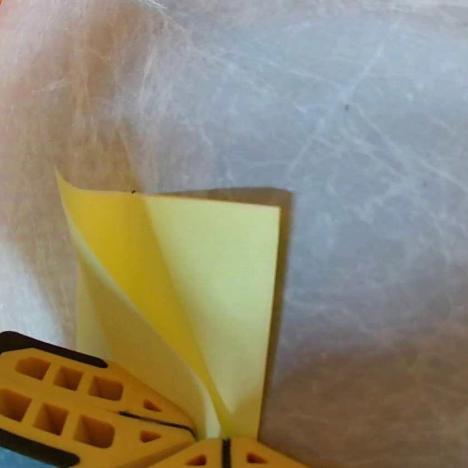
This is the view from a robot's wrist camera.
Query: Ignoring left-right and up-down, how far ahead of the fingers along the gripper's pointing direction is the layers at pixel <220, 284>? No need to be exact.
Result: 2 centimetres
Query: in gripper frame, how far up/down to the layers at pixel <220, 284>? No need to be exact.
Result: 4 centimetres up
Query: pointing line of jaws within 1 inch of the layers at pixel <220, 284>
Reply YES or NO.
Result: NO
